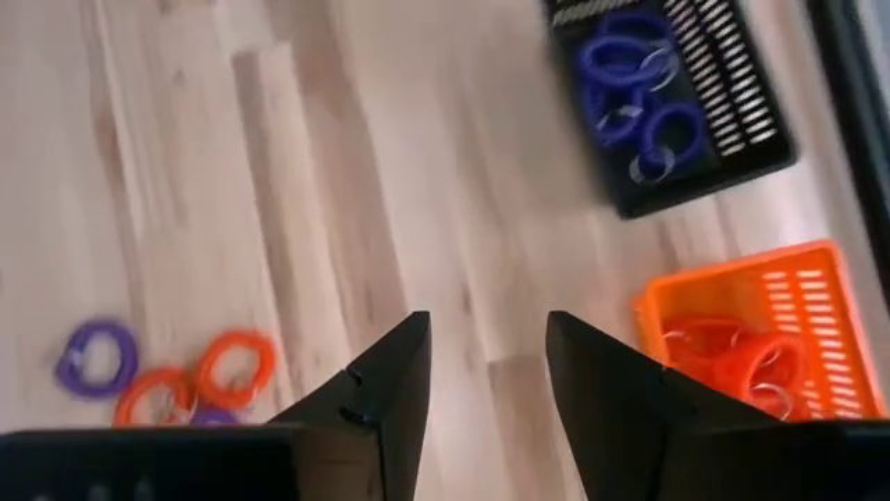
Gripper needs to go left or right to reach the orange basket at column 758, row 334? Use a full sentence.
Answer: Horizontally, the orange basket at column 758, row 334 is offset from the gripper to the right.
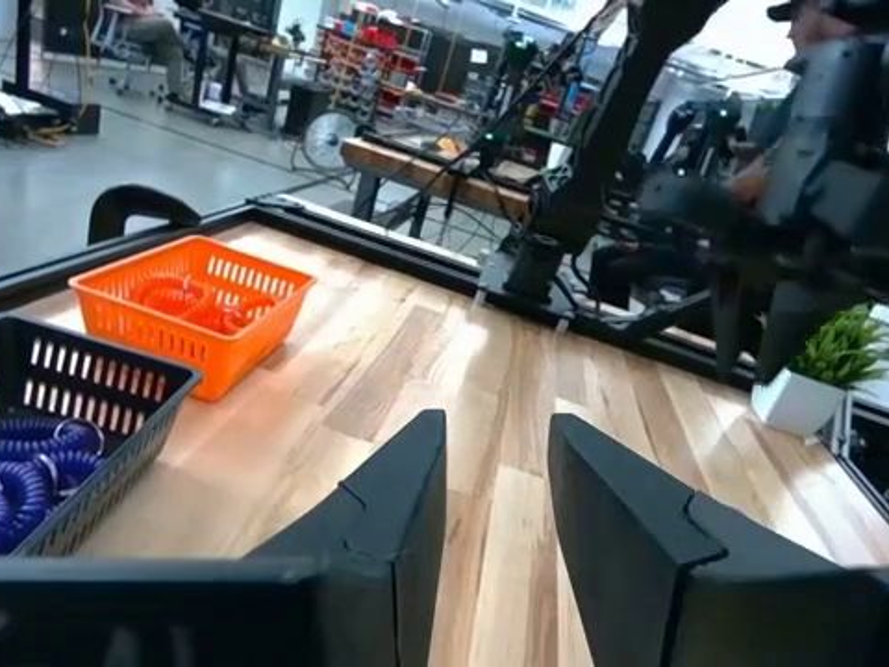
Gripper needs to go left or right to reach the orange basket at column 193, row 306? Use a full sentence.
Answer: Horizontally, the orange basket at column 193, row 306 is offset from the gripper to the left.
